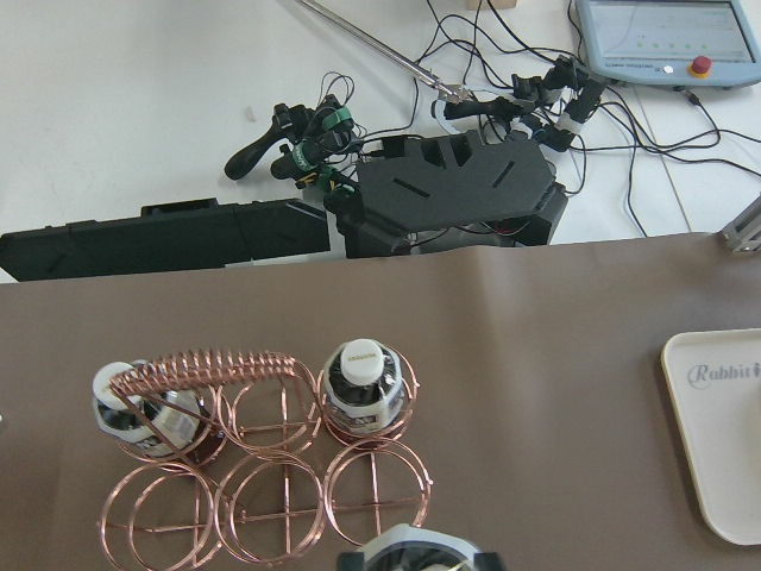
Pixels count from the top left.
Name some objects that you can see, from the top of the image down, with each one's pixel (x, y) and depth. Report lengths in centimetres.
white rectangular tray: [714, 378]; 60.8 cm
bottle with white cap: [364, 384]; 39.3 cm
bottle with white cap: [112, 416]; 44.5 cm
copper wire bottle rack: [253, 500]; 55.0 cm

